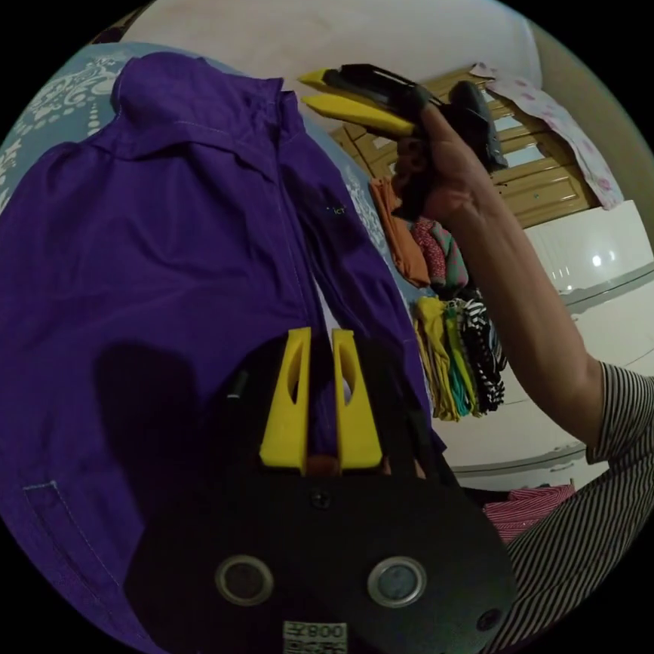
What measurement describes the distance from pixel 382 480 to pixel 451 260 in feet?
3.692

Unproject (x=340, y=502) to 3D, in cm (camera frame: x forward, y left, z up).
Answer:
(4.3, -0.4, -4.5)

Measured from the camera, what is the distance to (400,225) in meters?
0.682

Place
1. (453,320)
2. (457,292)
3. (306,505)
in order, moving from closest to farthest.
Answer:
(306,505) → (453,320) → (457,292)

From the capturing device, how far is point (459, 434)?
1365 mm

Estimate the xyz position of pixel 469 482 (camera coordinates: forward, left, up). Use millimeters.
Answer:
(1235, -1224, -1289)

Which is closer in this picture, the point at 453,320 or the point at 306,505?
the point at 306,505

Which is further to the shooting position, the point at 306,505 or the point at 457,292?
the point at 457,292

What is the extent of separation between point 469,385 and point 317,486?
2.105 ft

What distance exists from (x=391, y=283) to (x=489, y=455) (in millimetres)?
1817

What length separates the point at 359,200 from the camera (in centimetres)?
55.6

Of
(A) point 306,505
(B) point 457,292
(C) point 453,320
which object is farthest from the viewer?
(B) point 457,292

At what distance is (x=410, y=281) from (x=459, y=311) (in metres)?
0.209

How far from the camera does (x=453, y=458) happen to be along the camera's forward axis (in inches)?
53.88

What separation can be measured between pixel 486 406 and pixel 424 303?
0.362 metres

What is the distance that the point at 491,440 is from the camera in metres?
1.208

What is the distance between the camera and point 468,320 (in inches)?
20.38

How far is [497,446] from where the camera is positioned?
3.833ft

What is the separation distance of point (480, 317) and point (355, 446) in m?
0.624

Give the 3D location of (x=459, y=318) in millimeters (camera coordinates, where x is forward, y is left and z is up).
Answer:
(547, -383, 29)

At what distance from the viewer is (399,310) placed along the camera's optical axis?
38.8 centimetres

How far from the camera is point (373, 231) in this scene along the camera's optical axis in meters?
0.559
